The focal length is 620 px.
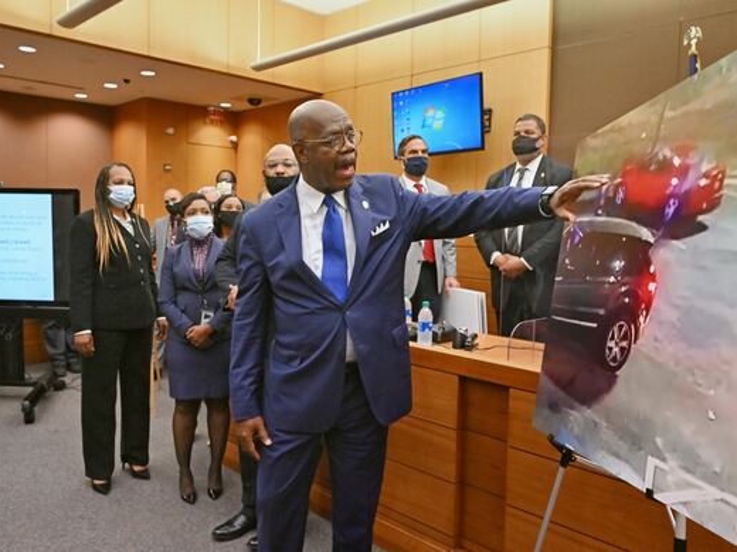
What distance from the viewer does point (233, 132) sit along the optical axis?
8763 mm

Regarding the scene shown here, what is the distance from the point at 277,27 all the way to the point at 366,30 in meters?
1.76

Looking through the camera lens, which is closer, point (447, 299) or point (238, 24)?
point (447, 299)

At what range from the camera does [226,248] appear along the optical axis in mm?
2834

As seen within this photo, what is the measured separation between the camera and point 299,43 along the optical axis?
6815mm

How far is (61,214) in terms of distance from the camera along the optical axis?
4.16m

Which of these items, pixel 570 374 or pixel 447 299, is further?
pixel 447 299

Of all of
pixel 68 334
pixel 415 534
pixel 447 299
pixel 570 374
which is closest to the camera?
pixel 570 374

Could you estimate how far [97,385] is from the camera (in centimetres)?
297

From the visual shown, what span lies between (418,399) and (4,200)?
3.37 m

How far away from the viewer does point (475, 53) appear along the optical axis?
5679 millimetres

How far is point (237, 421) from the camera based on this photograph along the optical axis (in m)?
1.72

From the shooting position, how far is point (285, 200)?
1704mm

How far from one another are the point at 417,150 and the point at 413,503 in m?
2.24

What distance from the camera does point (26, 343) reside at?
5.51 m

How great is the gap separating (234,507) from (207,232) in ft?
4.24

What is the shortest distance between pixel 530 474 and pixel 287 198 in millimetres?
1195

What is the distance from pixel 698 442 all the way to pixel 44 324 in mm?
5441

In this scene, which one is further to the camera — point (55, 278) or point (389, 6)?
point (389, 6)

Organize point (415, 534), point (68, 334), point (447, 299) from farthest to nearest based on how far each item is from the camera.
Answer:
point (68, 334), point (447, 299), point (415, 534)

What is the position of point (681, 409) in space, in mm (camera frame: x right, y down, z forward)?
(561, 241, 1138)

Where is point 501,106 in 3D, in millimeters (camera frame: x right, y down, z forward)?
(1166, -1493, 5529)

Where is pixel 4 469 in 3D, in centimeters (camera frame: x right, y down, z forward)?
(-194, 103, 326)
